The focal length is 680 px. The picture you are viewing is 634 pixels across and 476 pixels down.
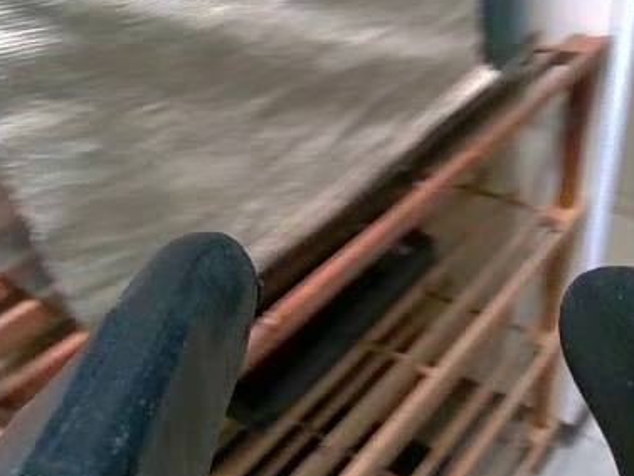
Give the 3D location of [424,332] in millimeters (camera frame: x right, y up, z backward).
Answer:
(95, -83, -596)

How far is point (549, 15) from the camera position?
62.4 centimetres

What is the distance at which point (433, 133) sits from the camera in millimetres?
458

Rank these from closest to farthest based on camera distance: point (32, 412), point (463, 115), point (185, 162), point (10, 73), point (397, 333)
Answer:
1. point (32, 412)
2. point (10, 73)
3. point (185, 162)
4. point (463, 115)
5. point (397, 333)

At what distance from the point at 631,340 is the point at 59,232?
23.7 cm

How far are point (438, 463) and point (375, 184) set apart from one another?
1.270 feet

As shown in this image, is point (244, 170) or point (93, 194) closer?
point (93, 194)

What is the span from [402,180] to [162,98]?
0.207 metres

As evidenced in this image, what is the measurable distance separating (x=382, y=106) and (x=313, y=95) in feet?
0.204

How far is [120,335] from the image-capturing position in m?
0.070

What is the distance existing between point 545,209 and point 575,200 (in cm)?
3.2

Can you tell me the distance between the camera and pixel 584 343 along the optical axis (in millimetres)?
94

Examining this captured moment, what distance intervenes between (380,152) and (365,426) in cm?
22.6

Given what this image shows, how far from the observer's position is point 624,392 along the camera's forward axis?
0.082 meters

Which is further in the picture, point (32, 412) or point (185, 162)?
point (185, 162)

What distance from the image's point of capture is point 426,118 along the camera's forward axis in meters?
0.436

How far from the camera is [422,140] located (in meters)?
0.447

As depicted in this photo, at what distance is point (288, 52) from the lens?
1.071 feet

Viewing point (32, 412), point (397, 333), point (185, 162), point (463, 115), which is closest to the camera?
point (32, 412)

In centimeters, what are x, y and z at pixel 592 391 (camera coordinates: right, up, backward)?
(3.8, -2.1, -9.2)

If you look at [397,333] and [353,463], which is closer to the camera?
[353,463]

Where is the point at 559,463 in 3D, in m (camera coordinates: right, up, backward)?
(0.329, -0.306, -0.908)

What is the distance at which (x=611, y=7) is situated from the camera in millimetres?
585
